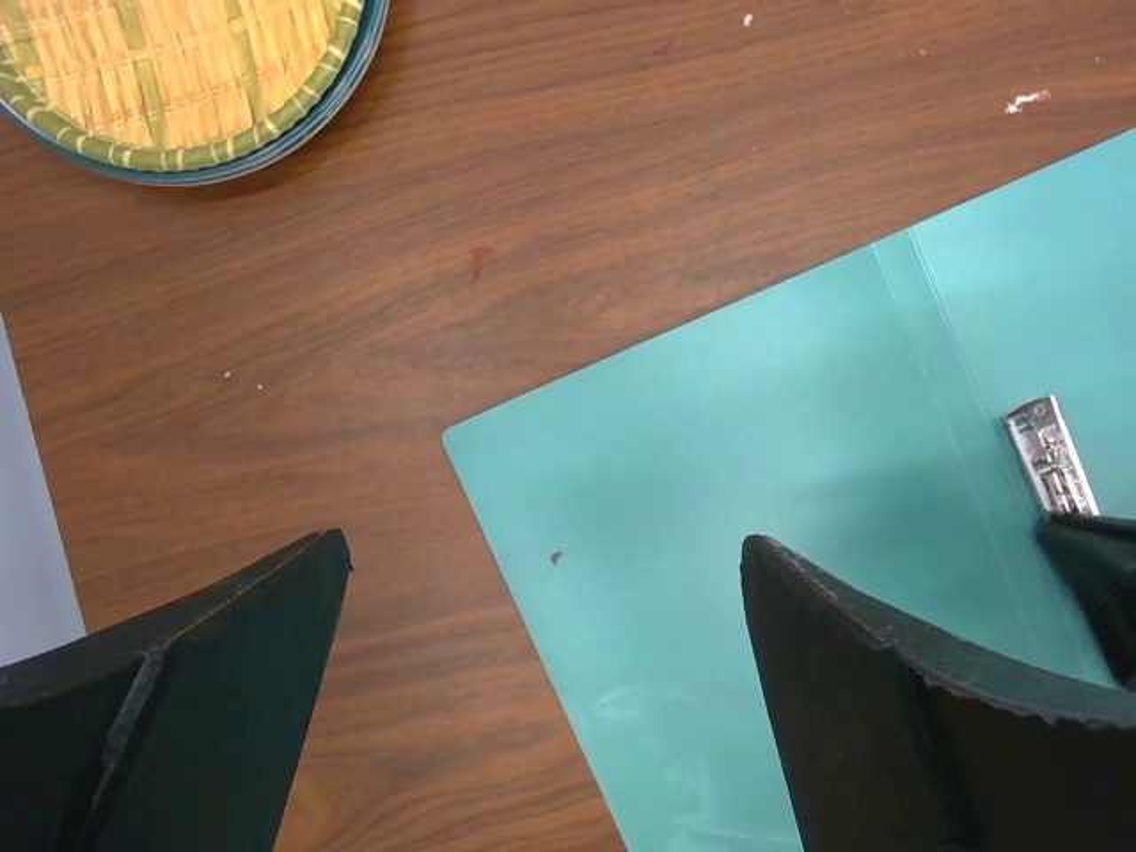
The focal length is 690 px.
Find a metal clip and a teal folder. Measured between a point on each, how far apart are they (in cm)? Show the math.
Metal clip: at (1035, 425), depth ~ 34.6 cm
Teal folder: at (822, 416), depth ~ 34.5 cm
Difference across the image ~ 10.9 cm
Depth difference = 34.6 - 34.5 = 0.1 cm
Total distance = sqrt(difference across the image**2 + depth difference**2) = sqrt(10.9**2 + 0.1**2) = 10.9 cm
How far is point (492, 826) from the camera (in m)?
0.351
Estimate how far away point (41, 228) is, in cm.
33.6
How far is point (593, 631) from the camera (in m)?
0.348
